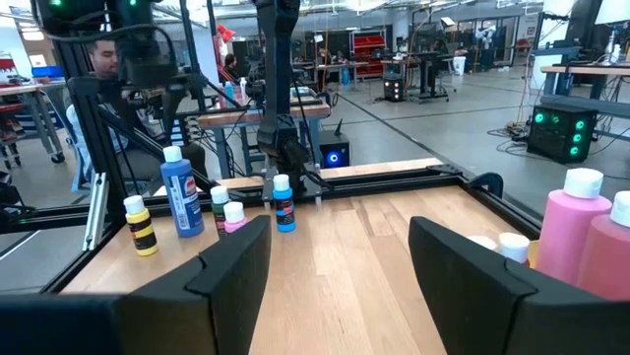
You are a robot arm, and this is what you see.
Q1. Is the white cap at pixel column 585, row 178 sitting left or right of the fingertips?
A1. Aligning the TCP with the white cap at pixel column 585, row 178 requires a shift to the right.

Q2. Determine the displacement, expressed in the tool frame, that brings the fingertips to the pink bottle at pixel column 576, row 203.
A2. In the gripper frame, the offset from the fingertips to the pink bottle at pixel column 576, row 203 is 24.3 centimeters right, 7.8 centimeters down and 18.1 centimeters forward.

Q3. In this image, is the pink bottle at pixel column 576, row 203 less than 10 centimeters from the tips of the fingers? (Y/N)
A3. N.

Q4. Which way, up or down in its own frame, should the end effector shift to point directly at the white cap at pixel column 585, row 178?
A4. For pointing at the white cap at pixel column 585, row 178, the required vertical shift in the gripper's own frame is down.

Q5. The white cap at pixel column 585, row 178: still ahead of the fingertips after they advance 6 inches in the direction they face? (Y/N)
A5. Y.

